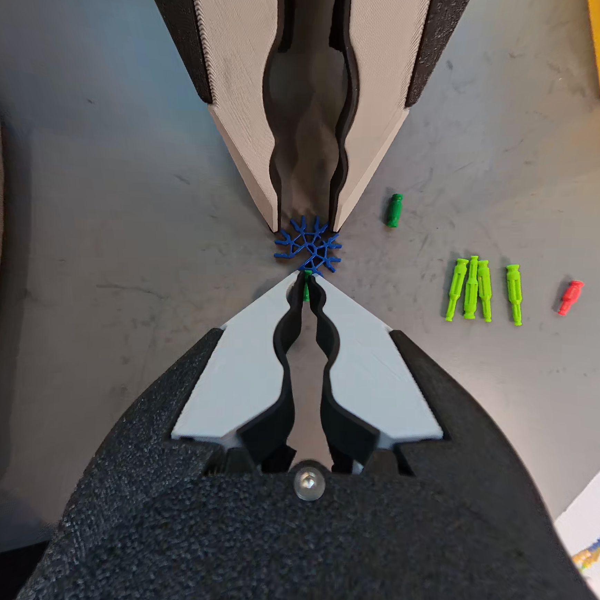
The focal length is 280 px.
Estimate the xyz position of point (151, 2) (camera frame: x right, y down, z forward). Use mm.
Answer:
(-73, -147, 143)

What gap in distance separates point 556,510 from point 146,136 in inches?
13.88

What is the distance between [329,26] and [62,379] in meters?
0.243

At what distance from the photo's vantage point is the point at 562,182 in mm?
160

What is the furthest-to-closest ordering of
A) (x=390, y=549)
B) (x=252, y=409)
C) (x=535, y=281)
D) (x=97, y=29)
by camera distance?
(x=535, y=281) → (x=97, y=29) → (x=252, y=409) → (x=390, y=549)

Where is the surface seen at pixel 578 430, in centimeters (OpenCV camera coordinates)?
(18.8, 8.8, 17.9)

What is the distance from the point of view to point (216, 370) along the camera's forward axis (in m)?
0.081

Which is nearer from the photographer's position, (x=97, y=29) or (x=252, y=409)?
(x=252, y=409)

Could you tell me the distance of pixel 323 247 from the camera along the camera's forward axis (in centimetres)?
15.5

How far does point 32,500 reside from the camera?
17.2cm

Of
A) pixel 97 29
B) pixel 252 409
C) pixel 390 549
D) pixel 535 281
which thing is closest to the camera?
pixel 390 549

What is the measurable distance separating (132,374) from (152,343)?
0.023 metres

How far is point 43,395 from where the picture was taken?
0.165 m

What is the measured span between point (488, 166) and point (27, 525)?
0.351m

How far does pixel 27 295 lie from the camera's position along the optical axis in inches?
6.21

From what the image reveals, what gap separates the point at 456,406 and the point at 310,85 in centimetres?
16.6

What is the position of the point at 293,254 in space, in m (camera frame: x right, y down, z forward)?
(-0.003, -0.025, 0.155)

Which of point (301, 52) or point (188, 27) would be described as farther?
point (301, 52)

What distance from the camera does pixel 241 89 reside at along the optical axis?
0.325 ft

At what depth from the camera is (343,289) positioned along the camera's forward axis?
0.537 feet

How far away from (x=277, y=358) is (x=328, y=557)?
0.161ft

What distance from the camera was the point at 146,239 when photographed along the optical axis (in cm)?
15.7

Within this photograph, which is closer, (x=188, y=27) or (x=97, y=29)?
(x=188, y=27)
